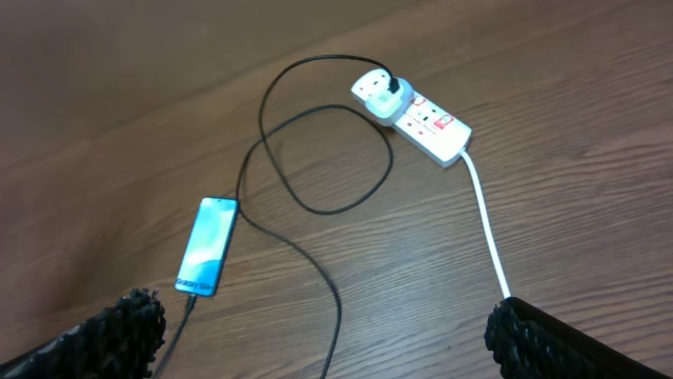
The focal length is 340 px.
Input: If the white plug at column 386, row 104 had been mistakenly moved to exactly where the phone is, which way would it need to go back in the image, right or left?
Output: Right
Input: Would a block dropped immediately to the image-right of the white plug crowd the space between the white plug and the phone?
Output: No
